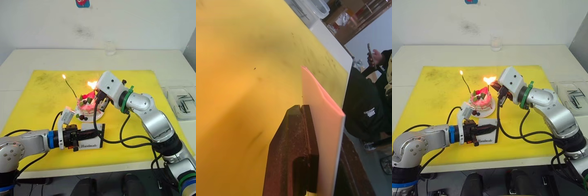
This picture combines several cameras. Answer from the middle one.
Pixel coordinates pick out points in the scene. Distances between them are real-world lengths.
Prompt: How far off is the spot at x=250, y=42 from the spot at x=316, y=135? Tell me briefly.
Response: approx 17.7 centimetres

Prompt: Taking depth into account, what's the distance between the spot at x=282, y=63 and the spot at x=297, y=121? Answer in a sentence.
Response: I get 17.2 centimetres.

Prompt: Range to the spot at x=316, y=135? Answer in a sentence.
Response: The depth is 6.4 centimetres.

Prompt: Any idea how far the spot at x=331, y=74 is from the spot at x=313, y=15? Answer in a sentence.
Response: It comes to 15.5 centimetres.

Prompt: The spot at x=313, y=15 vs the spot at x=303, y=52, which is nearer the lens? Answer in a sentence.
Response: The spot at x=303, y=52 is the nearer one.

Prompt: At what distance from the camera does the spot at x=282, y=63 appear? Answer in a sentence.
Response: I'd say 23.1 centimetres.

